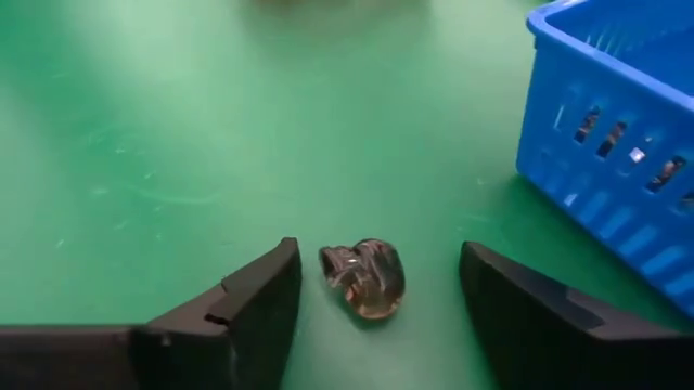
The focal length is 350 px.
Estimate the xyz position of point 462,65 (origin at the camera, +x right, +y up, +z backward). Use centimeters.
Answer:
(5.5, 6.4, -16.9)

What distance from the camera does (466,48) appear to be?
0.586ft

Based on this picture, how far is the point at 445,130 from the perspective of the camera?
0.466 feet

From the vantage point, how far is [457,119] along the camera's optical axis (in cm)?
14.5

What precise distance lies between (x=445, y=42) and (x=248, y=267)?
15.7 centimetres

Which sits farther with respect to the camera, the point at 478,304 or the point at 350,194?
the point at 350,194

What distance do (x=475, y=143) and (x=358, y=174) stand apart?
49mm

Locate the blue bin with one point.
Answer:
(618, 129)

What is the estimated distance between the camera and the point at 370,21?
0.197 m

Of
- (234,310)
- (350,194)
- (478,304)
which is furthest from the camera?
(350,194)

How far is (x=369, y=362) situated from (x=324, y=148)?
0.077m

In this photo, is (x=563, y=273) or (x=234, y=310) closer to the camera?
(x=234, y=310)

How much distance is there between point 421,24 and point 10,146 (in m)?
0.198

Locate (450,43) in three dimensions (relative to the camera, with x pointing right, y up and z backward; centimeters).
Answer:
(5.3, 8.0, -18.2)

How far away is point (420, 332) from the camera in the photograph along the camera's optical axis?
9.5 centimetres

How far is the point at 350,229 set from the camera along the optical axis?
0.115 m

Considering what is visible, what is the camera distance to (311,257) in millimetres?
109

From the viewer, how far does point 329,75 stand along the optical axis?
6.50 inches

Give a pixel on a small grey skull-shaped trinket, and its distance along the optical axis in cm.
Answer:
[363,278], 9.8 cm
